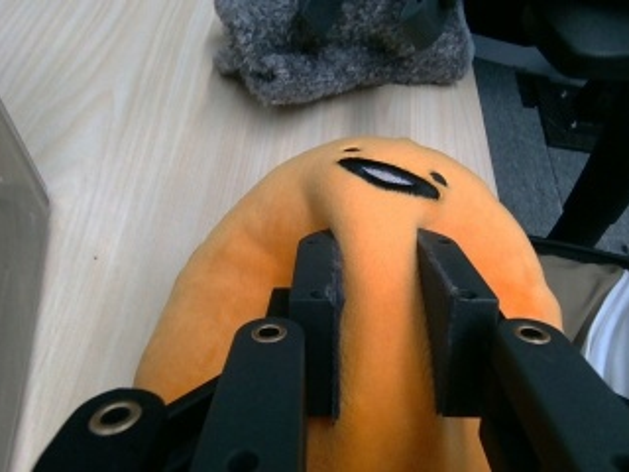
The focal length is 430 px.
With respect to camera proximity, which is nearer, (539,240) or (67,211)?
(67,211)

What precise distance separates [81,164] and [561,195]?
3.931 feet

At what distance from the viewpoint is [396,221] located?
0.09 metres

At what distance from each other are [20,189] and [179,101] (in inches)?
3.89

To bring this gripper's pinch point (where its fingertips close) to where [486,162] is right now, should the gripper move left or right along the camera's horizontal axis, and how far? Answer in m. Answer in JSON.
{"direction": "right", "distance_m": 0.091}

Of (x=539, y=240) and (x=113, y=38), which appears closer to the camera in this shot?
(x=113, y=38)

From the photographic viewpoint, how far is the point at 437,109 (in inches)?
11.07

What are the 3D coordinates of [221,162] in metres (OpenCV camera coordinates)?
(-0.052, -0.041, 0.242)

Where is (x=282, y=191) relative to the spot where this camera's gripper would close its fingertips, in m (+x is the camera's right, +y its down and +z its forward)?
(-0.024, -0.019, 0.001)

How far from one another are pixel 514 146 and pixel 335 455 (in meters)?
1.31

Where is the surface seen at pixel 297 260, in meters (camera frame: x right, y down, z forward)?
(-0.003, 0.005, 0.085)

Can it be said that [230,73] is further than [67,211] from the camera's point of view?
Yes

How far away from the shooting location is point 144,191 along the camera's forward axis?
22.7 cm

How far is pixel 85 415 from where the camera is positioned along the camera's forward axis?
0.06 meters

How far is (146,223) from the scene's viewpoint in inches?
8.55

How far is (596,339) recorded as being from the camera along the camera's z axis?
29.4 centimetres

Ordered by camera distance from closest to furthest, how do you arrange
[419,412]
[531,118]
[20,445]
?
[419,412] → [20,445] → [531,118]

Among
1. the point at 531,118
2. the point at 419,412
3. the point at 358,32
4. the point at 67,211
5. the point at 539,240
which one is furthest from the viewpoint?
the point at 531,118

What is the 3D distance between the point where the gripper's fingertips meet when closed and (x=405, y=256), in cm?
2.7

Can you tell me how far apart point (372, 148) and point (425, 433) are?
0.07m

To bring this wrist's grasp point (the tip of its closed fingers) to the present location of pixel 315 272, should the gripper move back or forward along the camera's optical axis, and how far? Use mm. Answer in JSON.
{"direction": "back", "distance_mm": 33}

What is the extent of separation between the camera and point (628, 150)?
39.3 cm

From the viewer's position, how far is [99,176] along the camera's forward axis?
0.756ft

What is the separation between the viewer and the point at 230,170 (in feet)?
0.79

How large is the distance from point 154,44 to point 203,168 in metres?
0.12

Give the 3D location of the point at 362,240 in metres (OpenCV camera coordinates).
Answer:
(0.010, 0.001, 0.087)
